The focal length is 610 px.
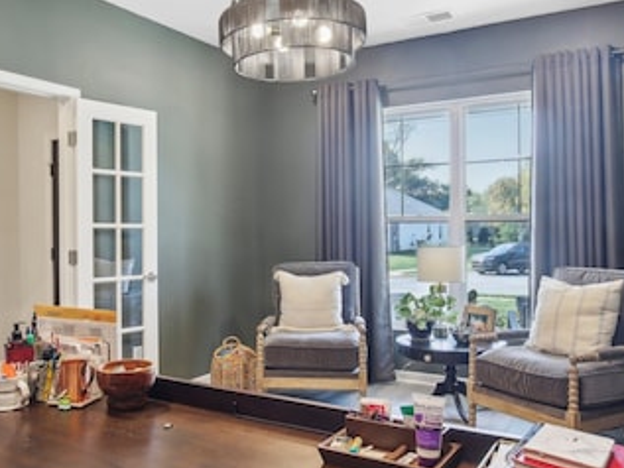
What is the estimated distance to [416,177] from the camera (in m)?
5.06

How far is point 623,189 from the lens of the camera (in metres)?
4.19

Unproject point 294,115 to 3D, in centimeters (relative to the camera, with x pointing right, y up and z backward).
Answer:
(-17, 105, -537)

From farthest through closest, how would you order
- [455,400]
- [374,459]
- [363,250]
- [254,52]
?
1. [363,250]
2. [455,400]
3. [254,52]
4. [374,459]

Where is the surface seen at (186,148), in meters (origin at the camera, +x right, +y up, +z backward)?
(-0.99, 0.67, -4.68)

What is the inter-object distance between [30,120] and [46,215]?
34.9 inches

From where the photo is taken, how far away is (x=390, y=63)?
5.01 m

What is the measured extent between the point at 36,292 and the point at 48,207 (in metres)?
0.78

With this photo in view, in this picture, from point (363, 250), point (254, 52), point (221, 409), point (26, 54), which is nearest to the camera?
point (221, 409)

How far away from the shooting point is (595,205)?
4182mm

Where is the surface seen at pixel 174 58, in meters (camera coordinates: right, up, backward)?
(-1.06, 1.35, -4.57)

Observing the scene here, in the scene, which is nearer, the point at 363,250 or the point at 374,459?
the point at 374,459

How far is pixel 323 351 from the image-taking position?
13.2ft

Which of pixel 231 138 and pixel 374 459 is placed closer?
pixel 374 459

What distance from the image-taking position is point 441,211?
4.94 m

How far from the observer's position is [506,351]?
145 inches

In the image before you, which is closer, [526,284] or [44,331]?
[44,331]

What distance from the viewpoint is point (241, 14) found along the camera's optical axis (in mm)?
2153

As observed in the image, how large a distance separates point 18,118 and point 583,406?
5.06 m

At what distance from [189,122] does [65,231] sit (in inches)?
56.5

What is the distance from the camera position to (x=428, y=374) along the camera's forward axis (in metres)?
4.92

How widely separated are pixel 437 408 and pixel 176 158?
3679 millimetres

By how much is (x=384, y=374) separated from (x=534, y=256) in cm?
144
